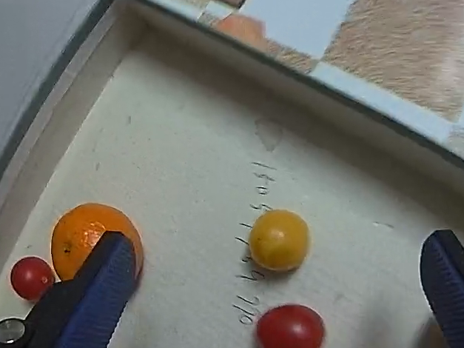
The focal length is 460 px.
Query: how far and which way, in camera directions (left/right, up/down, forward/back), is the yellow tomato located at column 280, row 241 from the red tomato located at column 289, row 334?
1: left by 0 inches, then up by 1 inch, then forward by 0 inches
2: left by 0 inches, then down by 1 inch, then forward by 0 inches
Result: 1: left by 0 inches, then up by 1 inch, then forward by 0 inches
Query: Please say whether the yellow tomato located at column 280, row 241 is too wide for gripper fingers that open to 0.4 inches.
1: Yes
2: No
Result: 1: Yes
